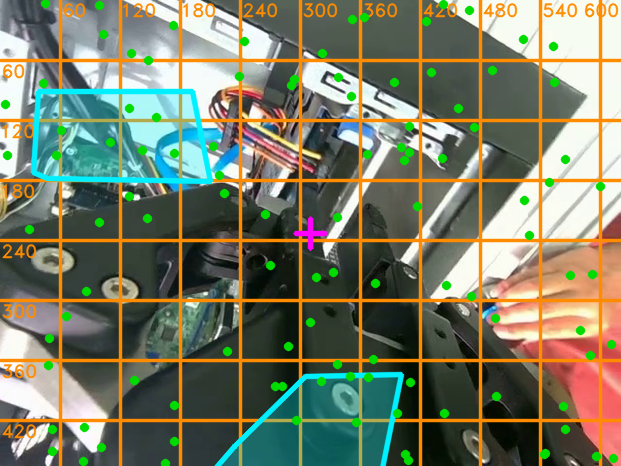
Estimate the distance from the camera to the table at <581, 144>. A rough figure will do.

373 mm

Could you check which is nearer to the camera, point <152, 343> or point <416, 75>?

Point <416, 75>

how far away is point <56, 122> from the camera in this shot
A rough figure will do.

272 mm

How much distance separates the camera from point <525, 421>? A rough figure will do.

85 mm

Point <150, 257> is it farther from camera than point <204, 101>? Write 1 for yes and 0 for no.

0

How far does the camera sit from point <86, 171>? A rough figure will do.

324 mm

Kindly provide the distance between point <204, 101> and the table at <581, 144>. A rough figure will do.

360 mm

